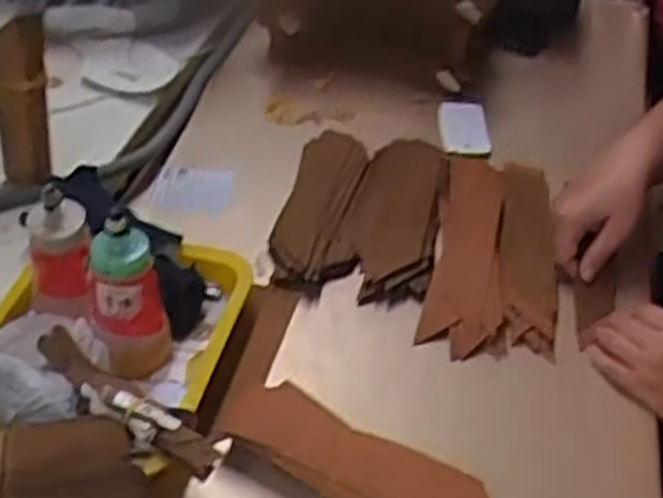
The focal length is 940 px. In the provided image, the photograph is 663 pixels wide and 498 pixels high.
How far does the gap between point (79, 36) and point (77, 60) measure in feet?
0.112

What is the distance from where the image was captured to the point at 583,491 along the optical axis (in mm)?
721

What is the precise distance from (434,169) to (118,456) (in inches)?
19.94

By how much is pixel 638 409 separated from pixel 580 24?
1.763ft

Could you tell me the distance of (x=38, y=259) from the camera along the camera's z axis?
75.8 cm

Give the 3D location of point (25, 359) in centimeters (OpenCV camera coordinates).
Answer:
(-22.9, 8.3, 69.7)

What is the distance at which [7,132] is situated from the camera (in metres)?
0.876

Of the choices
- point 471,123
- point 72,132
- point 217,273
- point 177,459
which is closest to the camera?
point 177,459

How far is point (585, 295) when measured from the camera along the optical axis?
89.6 cm

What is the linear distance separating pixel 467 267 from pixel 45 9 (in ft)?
1.910

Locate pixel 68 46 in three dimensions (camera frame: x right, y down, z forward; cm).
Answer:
(-32.7, -25.2, 116.0)

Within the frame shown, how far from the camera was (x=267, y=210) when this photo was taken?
1.341m

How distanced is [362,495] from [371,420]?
8.3cm

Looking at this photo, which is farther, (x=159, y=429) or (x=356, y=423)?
(x=356, y=423)

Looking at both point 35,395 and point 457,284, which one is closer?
point 35,395

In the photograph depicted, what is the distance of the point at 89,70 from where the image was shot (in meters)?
1.144

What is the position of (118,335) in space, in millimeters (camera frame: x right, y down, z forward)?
(-170, 69, 746)

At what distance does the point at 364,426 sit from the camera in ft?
2.467

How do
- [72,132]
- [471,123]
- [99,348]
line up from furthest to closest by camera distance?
[471,123] → [72,132] → [99,348]

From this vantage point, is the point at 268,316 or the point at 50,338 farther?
the point at 268,316

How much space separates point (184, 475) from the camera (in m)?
0.652

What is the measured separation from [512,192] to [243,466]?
0.448 metres

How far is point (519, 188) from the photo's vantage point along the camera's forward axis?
1011 millimetres
